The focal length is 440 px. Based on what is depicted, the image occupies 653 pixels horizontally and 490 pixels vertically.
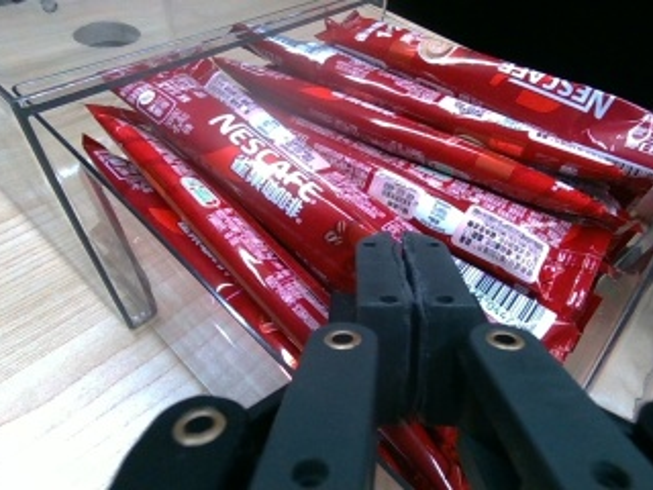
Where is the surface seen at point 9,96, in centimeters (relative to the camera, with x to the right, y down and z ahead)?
(-8.2, -3.8, 11.8)

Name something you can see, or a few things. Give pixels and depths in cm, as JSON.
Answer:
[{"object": "sachets", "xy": [329, 194], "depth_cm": 11.9}]

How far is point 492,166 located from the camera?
0.12 metres

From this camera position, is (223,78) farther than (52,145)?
Yes

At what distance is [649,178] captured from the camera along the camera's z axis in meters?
0.13

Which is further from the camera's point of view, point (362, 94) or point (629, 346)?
point (629, 346)

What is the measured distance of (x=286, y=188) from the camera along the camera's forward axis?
122 millimetres

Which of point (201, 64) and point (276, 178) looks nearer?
point (276, 178)

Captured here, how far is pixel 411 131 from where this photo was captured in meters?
0.14

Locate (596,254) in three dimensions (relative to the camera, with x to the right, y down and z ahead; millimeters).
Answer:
(73, 2, 115)

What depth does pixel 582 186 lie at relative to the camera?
0.411 ft

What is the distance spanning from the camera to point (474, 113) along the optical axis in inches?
5.41

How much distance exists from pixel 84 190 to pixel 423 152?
105 millimetres

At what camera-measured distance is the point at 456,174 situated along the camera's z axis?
132mm

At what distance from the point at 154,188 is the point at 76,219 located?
3.5 cm

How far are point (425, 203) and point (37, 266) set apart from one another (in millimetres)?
191

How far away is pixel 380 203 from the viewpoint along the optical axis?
12.9 centimetres

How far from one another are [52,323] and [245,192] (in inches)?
5.20
